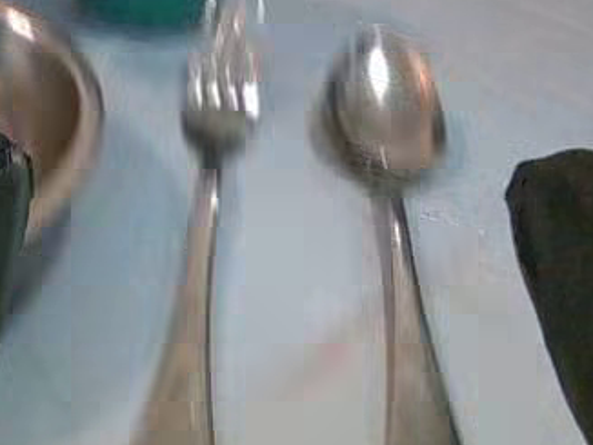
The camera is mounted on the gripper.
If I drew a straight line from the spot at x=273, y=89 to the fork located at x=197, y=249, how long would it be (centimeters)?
roughly 9.1 cm
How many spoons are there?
There is one spoon.
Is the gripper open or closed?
Open
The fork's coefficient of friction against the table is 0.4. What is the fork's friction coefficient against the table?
0.4
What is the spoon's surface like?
Smooth and shiny
